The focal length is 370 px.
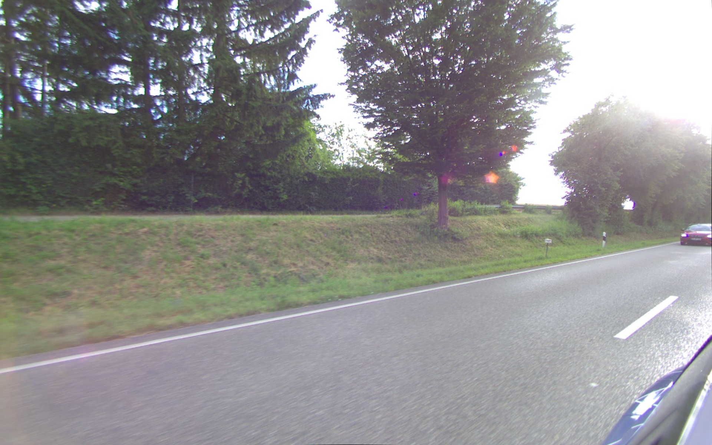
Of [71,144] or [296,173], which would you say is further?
[296,173]

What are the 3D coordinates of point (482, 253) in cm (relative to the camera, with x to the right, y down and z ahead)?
(570, 148, 1601)

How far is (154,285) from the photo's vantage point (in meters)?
7.65

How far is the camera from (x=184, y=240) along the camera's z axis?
9.53 m

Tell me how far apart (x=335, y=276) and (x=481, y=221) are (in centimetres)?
1249

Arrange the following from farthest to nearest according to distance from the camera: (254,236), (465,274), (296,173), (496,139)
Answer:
(296,173)
(496,139)
(254,236)
(465,274)

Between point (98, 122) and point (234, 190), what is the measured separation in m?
5.22

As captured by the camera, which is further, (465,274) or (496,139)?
(496,139)

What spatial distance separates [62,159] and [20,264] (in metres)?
7.00

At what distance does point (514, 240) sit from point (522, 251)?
1.61 meters

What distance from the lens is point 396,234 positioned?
580 inches

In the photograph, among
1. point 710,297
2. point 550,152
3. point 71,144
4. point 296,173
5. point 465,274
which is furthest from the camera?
point 550,152

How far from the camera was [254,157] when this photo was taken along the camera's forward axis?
56.1 feet

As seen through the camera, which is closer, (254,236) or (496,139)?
(254,236)

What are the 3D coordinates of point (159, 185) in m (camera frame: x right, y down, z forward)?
(-7.66, -1.23, 14.69)

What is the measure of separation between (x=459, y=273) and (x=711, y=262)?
10.1 meters

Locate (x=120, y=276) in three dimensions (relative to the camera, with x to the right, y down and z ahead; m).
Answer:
(-4.83, 1.17, 7.72)

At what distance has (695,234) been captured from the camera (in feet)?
80.3

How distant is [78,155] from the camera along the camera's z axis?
13115 millimetres

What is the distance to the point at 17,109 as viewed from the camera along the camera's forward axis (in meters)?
18.1

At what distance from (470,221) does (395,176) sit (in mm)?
6449

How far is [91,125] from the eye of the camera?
41.5 feet

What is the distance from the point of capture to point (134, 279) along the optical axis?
7.70 metres
